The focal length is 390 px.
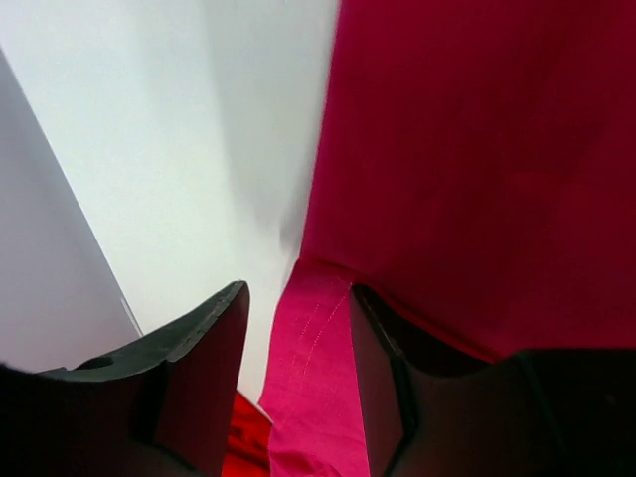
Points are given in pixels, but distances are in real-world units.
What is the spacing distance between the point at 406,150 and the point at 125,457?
0.291ft

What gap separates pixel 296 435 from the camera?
0.257 metres

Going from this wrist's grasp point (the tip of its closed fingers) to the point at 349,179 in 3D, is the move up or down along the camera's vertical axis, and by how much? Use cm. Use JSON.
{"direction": "up", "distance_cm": 3.7}

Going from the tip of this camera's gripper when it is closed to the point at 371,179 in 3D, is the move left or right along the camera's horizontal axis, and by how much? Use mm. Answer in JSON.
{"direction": "right", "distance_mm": 22}

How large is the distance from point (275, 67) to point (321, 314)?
10.0 centimetres

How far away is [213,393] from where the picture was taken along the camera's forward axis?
9.9cm

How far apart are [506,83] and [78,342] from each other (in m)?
0.460

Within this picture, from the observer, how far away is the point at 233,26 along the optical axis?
108 millimetres

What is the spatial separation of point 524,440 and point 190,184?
0.539 ft

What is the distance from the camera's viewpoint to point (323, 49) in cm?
9.6

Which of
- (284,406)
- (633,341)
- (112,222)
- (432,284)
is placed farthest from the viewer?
(112,222)

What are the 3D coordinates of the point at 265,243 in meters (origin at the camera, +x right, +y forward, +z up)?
(-0.021, 0.168, 0.000)

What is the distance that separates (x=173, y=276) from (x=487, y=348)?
20.4cm

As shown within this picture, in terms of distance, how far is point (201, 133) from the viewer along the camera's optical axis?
0.147m

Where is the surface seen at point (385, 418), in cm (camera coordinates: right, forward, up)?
(1.5, 8.0, -3.6)

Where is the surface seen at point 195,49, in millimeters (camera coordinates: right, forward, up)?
(-37, 122, 62)

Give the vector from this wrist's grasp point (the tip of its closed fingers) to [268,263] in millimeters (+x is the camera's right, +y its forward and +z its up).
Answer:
(-15, 27, 8)

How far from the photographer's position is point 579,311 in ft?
0.325

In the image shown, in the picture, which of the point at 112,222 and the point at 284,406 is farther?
the point at 112,222

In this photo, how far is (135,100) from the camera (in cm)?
15.9

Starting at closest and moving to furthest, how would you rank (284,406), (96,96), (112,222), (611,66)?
1. (611,66)
2. (96,96)
3. (284,406)
4. (112,222)

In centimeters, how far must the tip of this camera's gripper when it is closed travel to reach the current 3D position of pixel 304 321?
3.4

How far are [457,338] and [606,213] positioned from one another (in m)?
0.064

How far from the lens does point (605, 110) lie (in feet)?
0.235

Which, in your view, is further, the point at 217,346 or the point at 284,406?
the point at 284,406

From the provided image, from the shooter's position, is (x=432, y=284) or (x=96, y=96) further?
(x=96, y=96)

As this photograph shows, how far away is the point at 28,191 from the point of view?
11.04 inches
